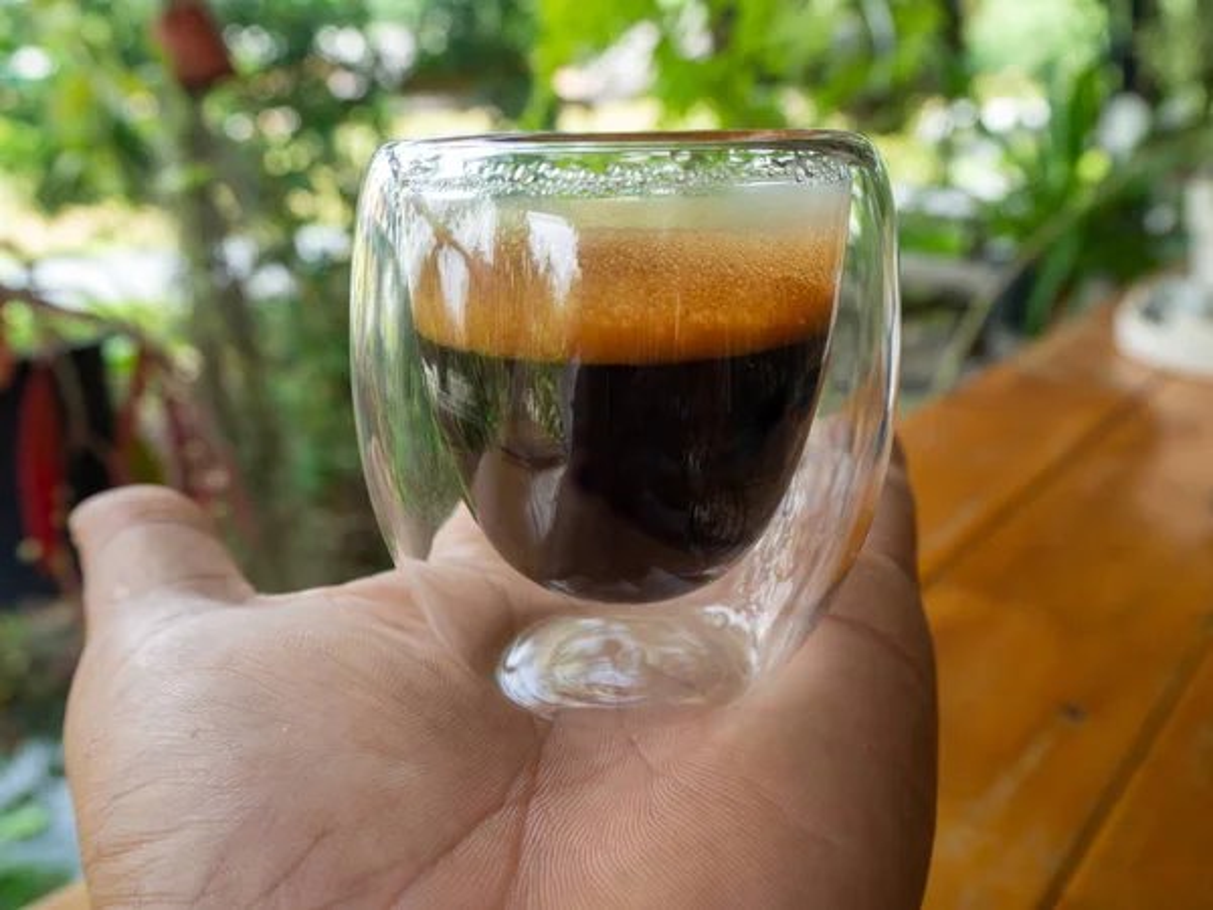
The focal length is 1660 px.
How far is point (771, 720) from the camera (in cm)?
20.9
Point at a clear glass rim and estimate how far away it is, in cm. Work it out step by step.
Position in the image: (641, 142)
Opposite edges: (383, 146), (868, 142)
Apparent size = sqrt((868 - 383)**2 + (146 - 142)**2) = 485 px
True size ~ 5.6 cm
Distance = focal length * true size / apparent size = 1660 * 5.6 / 485 = 19.2 cm
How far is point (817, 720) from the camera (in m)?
0.207
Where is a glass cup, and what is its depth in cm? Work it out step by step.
Position in the image: (631, 387)
Opposite edges: (542, 136), (740, 690)
Apparent size = sqrt((740 - 542)**2 + (690 - 136)**2) = 588 px
True size ~ 7.3 cm
Distance = focal length * true size / apparent size = 1660 * 7.3 / 588 = 20.6 cm
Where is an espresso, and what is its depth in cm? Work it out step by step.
Position in the image: (625, 391)
Opposite edges: (443, 435), (827, 346)
Apparent size = sqrt((827 - 443)**2 + (435 - 346)**2) = 394 px
True size ~ 4.8 cm
Distance = focal length * true size / apparent size = 1660 * 4.8 / 394 = 20.2 cm
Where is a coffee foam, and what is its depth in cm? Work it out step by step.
Position in the image: (627, 274)
Opposite edges: (409, 286), (842, 261)
Apparent size = sqrt((842 - 409)**2 + (286 - 261)**2) = 434 px
True size ~ 5.1 cm
Distance = focal length * true size / apparent size = 1660 * 5.1 / 434 = 19.5 cm
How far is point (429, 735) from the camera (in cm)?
20.7
